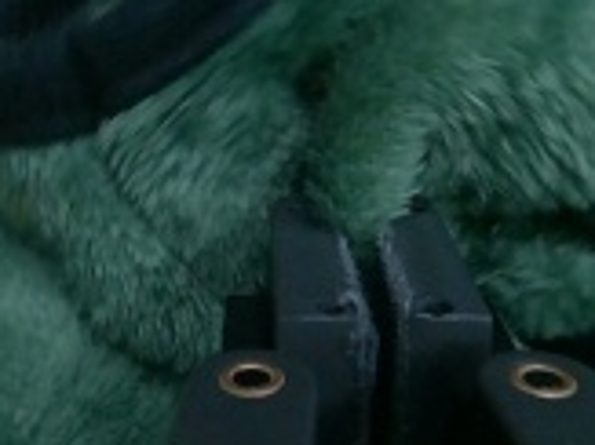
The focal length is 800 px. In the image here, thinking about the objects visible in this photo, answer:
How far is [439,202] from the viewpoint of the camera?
0.10 metres

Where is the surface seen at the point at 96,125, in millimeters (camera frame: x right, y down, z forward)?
(-26, -12, 100)

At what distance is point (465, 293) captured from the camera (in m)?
0.08

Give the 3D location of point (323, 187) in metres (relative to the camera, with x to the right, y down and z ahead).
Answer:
(0.003, -0.004, 0.101)

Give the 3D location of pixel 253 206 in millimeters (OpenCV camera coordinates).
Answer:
(-6, -2, 105)

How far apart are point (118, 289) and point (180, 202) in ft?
0.04

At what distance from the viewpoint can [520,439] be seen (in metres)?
0.07

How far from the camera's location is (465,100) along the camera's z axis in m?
0.10

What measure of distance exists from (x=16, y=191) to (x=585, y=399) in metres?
0.07

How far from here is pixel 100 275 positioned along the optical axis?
9.7 centimetres

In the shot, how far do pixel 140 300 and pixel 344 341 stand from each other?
2.9 cm

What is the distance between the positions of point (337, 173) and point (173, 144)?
0.073 ft

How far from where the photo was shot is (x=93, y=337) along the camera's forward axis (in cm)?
9.7

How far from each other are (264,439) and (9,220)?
5.2 cm

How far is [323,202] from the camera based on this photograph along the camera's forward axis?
0.331ft

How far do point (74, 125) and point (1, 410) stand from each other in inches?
1.38

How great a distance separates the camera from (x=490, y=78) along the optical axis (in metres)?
0.10

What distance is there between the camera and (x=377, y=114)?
0.10 meters
